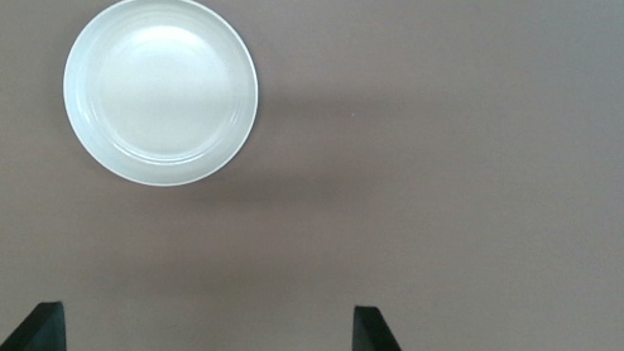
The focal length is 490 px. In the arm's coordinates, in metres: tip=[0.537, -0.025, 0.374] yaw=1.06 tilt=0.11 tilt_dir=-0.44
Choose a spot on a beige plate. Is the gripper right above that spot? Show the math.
Beige plate: pixel (161, 89)
Spot straight below the gripper: (229, 117)
Error right in the image ≈ -0.073 m
Error up in the image ≈ 0.031 m
Image right, in the arm's axes = (cos(yaw), sin(yaw)) = (cos(1.06), sin(1.06)) = (0.489, 0.872)
Image up, in the arm's axes = (-sin(yaw), cos(yaw)) = (-0.872, 0.489)
Move = error right × image right + error up × image up = -0.073 × (0.489, 0.872) + 0.031 × (-0.872, 0.489) = (-0.063, -0.048) m
Goal = tip + move = (0.537, -0.025) + (-0.063, -0.048) = (0.474, -0.073) m
Distance to move = √((-0.063)² + (-0.048)²) = 0.079 m
Lined up (within 0.02 m)? 0.079 ≥ 0.02, so no
